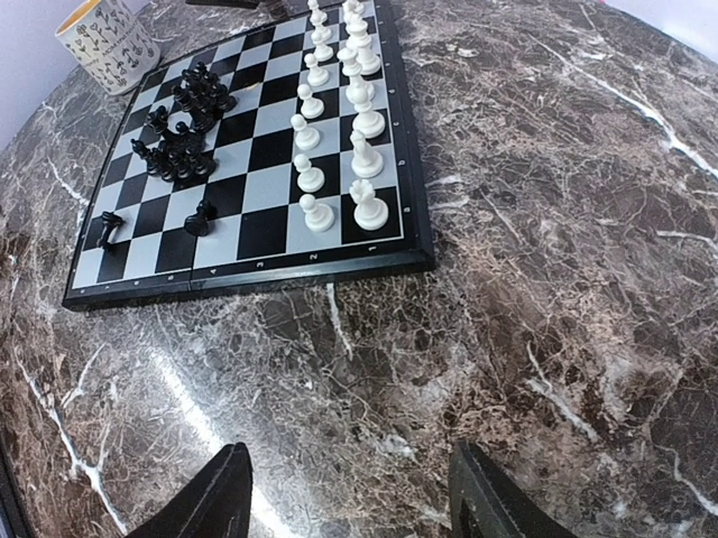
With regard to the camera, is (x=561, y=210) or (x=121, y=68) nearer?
(x=561, y=210)

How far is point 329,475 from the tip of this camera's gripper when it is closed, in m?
0.093

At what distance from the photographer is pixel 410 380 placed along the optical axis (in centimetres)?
18.1

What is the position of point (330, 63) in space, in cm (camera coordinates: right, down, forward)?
(-1.4, -15.8, 26.5)

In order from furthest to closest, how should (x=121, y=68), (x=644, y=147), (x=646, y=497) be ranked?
1. (x=121, y=68)
2. (x=644, y=147)
3. (x=646, y=497)

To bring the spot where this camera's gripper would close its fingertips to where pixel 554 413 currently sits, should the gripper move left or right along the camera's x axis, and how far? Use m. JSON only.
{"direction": "right", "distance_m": 0.097}

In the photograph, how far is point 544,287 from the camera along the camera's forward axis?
180 millimetres

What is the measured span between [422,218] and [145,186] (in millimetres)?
215

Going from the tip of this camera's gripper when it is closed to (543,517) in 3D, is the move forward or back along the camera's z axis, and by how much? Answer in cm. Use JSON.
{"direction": "back", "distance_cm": 3.7}

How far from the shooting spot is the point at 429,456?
0.538ft

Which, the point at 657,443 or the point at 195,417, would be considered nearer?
the point at 657,443

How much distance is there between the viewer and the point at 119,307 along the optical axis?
0.250 m

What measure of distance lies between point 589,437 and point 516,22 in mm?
316

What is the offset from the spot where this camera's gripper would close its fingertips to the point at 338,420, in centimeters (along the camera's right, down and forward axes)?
(-0.6, 2.3, 8.8)

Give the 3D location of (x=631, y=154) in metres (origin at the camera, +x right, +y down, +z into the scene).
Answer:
(0.181, -0.074, 0.192)

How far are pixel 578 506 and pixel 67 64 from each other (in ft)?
3.053

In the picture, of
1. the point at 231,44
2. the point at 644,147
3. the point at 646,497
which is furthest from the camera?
the point at 231,44

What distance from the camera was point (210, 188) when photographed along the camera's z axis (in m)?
0.244

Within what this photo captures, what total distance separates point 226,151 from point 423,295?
170 millimetres

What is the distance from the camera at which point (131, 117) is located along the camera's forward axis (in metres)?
0.325

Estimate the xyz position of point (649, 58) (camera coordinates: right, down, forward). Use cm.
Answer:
(24.7, -17.4, 21.6)

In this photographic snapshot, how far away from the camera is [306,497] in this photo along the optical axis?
170 mm

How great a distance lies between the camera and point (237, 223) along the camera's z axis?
0.225 m

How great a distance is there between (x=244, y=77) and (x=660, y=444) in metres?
0.380

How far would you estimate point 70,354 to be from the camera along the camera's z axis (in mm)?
249

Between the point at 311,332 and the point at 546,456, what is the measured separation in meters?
0.137

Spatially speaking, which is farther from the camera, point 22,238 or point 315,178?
point 22,238
